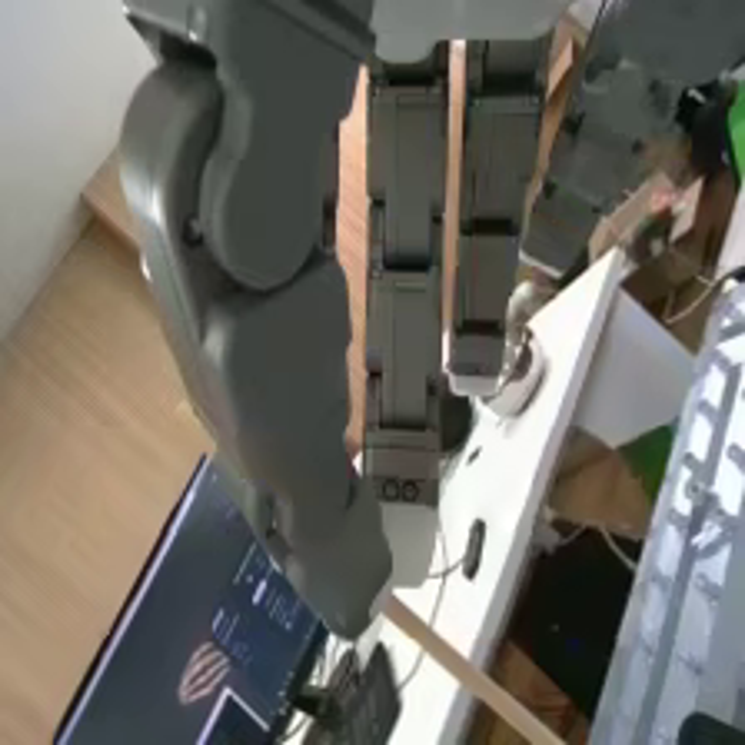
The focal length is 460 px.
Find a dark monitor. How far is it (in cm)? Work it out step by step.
Location: (211, 646)
Edge pixels: (127, 599), (297, 690)
Apparent size = sqrt((297 - 127)^2 + (690 - 599)^2) = 193 px
Actual size: about 33.0 cm
Depth = focal length * actual size / apparent size = 460 * 33.0 / 193 = 78.7 cm
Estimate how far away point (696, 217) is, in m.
1.763
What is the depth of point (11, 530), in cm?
228.7
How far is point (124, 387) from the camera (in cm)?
251.0
